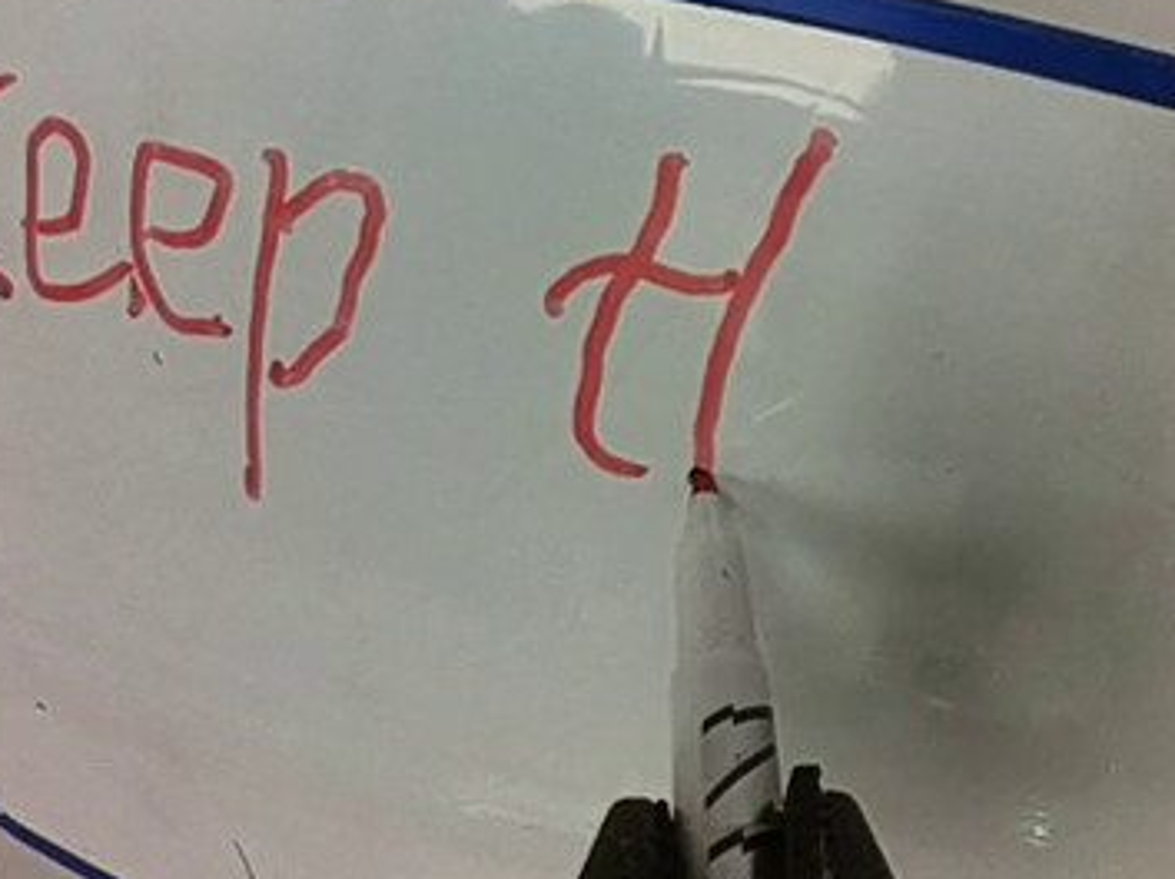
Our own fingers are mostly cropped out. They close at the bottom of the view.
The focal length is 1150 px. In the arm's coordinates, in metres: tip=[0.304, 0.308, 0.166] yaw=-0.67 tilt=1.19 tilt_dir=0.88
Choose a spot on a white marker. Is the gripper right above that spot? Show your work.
White marker: pixel (718, 651)
Spot straight below the gripper: (752, 845)
Error right in the image ≈ -0.002 m
Error up in the image ≈ 0.022 m
Image right, in the arm's axes = (cos(yaw), sin(yaw)) = (cos(-0.67), sin(-0.67)) = (0.784, -0.621)
Image up, in the arm's axes = (-sin(yaw), cos(yaw)) = (0.621, 0.784)
Move = error right * image right + error up * image up = -0.002 * (0.784, -0.621) + 0.022 * (0.621, 0.784) = (0.012, 0.018) m
Goal = tip + move = (0.304, 0.308) + (0.012, 0.018) = (0.316, 0.326) m
Length of the move = sqrt(0.012^2 + 0.018^2) = 0.022 m
Lined up (within 0.02 m)? 0.022 >= 0.02, so no
